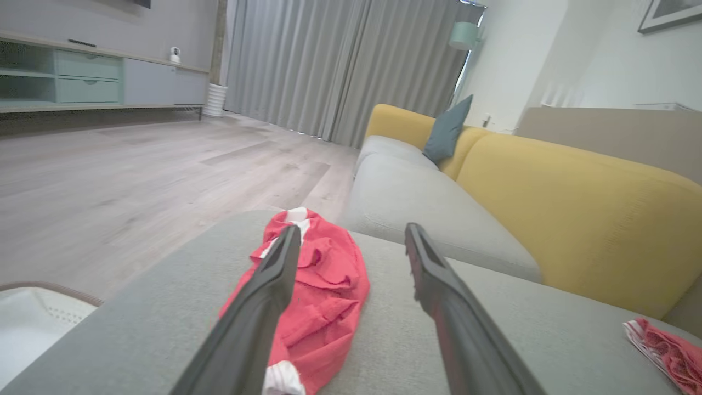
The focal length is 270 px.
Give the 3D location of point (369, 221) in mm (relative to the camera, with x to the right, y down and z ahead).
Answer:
(49, 32, 727)

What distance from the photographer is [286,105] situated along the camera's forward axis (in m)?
3.700

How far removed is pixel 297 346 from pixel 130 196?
1.243 metres

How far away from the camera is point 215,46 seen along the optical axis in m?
2.911

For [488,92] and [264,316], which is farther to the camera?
[488,92]

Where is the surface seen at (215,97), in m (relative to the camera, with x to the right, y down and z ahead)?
(-1.538, -1.264, 2.998)

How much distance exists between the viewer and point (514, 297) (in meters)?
0.447

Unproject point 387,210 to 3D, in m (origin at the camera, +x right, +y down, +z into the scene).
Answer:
(0.102, 0.004, 0.765)

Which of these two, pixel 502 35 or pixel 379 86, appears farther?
pixel 379 86

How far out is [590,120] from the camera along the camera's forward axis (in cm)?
117.9

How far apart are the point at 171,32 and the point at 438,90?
3.062 meters

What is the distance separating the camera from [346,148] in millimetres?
3533

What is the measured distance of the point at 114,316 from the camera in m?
0.257

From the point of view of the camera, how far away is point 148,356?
223 millimetres

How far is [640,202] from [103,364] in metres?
0.976

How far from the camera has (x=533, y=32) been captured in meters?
1.857

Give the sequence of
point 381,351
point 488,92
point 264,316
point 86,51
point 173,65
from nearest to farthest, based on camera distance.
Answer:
1. point 264,316
2. point 381,351
3. point 86,51
4. point 173,65
5. point 488,92

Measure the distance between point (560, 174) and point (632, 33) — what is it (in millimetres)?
1290

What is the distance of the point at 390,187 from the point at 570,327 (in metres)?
0.648

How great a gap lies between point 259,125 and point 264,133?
0.381 m

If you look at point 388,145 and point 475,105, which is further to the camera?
point 475,105

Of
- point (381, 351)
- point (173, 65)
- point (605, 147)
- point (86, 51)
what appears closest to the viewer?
point (381, 351)

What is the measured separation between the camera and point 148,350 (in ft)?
0.748
